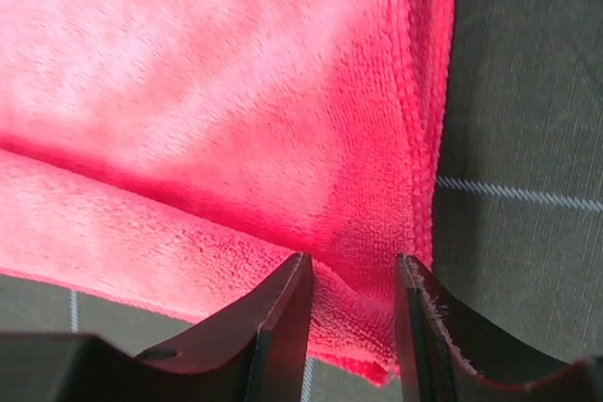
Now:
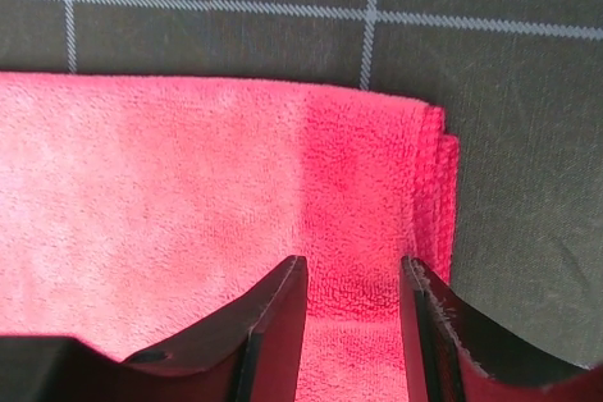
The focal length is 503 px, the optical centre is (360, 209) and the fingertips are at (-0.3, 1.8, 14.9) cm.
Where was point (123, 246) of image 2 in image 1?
[101, 65]
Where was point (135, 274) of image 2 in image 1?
[111, 94]
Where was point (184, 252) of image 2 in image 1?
[162, 65]
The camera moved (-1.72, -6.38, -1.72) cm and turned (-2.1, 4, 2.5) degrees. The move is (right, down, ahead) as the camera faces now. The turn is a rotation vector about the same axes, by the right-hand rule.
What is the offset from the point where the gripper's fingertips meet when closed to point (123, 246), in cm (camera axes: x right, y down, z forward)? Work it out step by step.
Match in image 1: (101, 65)
Lens distortion: small
Corrected for the turn = (101, 65) rotated by (2.1, -4, -2.5) degrees = (45, 51)
Disparity in y = 51 - 246 = -195 px
Pixels from centre = 51 - 209 = -158 px
Depth = (focal length · move down - pixels from centre · move ahead) / disparity = (503 · (-6.38) - (-158) · (-1.72)) / (-195) = (-3209.14 - 271.76) / (-195) = -3480.9 / (-195) = 17.9 cm
Right of the camera = (x - centre x) · depth / focal length = (123 - 360) · 17.9 / 503 = -8.4 cm
Down from the camera = (y - centre y) · depth / focal length = (246 - 209) · 17.9 / 503 = 1.3 cm
From the fingertips = (right, down, depth) - fingertips = (-8.4, 1.3, 17.9) - (-0.3, 1.8, 14.9) = (-8.1, -0.5, 3.0) cm
Between the fingers? no
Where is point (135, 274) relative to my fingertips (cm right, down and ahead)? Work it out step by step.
Match in image 1: (111, 94)
Lens distortion: small
Corrected for the turn = (111, 94) rotated by (2.1, -4, -2.5) degrees = (58, 82)
Disparity in y = 82 - 274 = -192 px
Pixels from centre = 82 - 209 = -127 px
Depth = (focal length · move down - pixels from centre · move ahead) / disparity = (503 · (-6.38) - (-127) · (-1.72)) / (-192) = (-3209.14 - 218.44) / (-192) = -3427.58 / (-192) = 17.9 cm
Right of the camera = (x - centre x) · depth / focal length = (135 - 360) · 17.9 / 503 = -8.0 cm
Down from the camera = (y - centre y) · depth / focal length = (274 - 209) · 17.9 / 503 = 2.3 cm
From the fingertips = (right, down, depth) - fingertips = (-8.0, 2.3, 17.9) - (-0.3, 1.8, 14.9) = (-7.7, 0.5, 3.0) cm
Between the fingers? no
